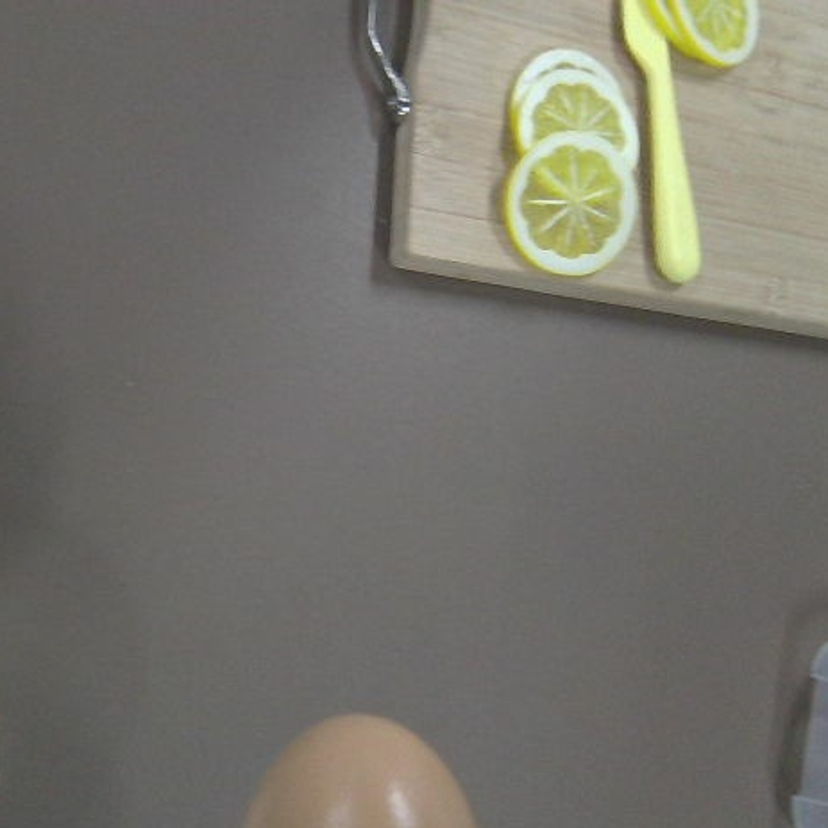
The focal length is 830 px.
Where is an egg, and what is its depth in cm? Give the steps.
Position in the image: (356, 791)
Edges: (260, 785), (458, 785)
Size in pixels = 458 - 260 = 198 px
Real size ≈ 3.9 cm
Depth = focal length × real size / size in pixels = 830 × 3.9 / 198 = 16.3 cm
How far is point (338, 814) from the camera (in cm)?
14.9
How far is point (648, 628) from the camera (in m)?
0.348
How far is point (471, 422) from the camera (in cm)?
33.6
